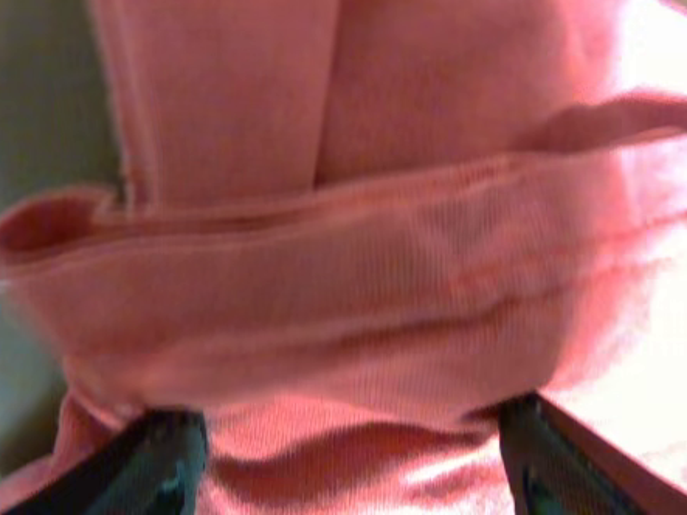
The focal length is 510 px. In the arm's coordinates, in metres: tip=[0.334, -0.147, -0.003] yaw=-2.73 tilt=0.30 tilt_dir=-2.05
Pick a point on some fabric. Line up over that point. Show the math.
Fabric: at (484, 176)
Where the gripper would land: (345, 406)
Offset right in the image ≈ 0.028 m
Offset up in the image ≈ 0.044 m
Image right, in the arm's axes = (cos(yaw), sin(yaw)) = (cos(-2.73), sin(-2.73)) = (-0.916, -0.400)
Image up, in the arm's axes = (-sin(yaw), cos(yaw)) = (0.400, -0.916)
Move = offset right · image right + offset up · image up = 0.028 · (-0.916, -0.400) + 0.044 · (0.400, -0.916) = (-0.008, -0.052) m
Goal = tip + move = (0.334, -0.147) + (-0.008, -0.052) = (0.326, -0.199) m
Distance to move = √((-0.008)² + (-0.052)²) = 0.053 m
Lined up to begin with (within 0.02 m)? 0.053 ≥ 0.02, so no
